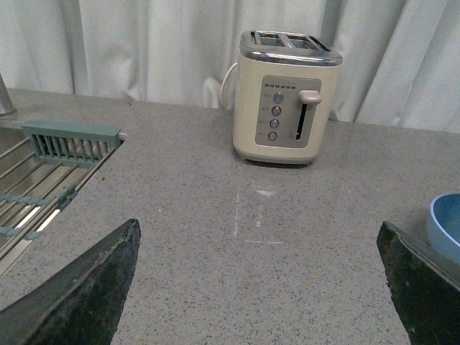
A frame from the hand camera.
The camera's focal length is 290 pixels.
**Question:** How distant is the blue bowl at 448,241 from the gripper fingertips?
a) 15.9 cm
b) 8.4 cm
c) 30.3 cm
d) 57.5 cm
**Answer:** c

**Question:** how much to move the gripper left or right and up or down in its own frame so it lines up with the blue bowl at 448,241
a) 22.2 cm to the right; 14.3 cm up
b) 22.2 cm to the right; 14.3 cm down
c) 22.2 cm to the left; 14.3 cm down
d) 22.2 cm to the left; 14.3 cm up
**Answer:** b

